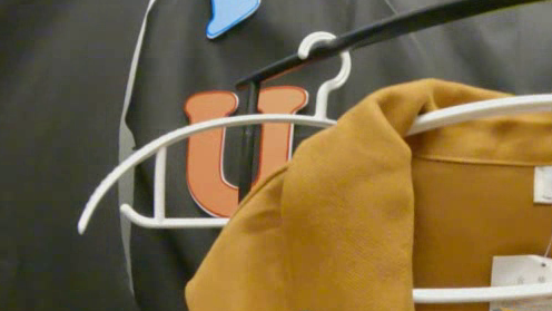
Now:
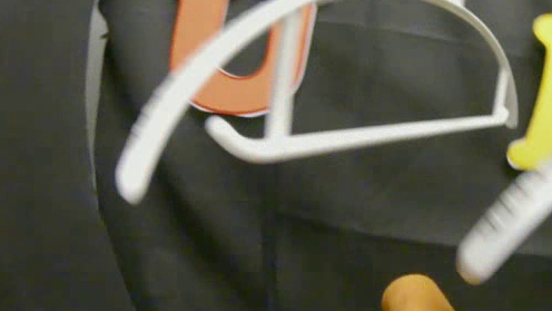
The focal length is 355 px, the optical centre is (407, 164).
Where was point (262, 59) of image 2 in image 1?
[258, 168]
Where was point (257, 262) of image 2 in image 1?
out of view
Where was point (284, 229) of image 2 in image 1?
hidden
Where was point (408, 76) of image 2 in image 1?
hidden
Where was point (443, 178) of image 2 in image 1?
hidden
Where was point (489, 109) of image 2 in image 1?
hidden
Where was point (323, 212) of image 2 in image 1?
hidden
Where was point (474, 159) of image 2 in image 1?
hidden
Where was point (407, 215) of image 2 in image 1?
hidden
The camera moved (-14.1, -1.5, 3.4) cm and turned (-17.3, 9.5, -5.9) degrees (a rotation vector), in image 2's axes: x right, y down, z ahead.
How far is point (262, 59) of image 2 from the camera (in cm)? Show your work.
Match in image 1: (258, 168)
Lens distortion: too large to triangulate
Depth ≈ 53.1 cm
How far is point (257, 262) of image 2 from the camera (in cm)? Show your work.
Match in image 1: out of view, so can't triangulate
Depth ≈ 61.5 cm
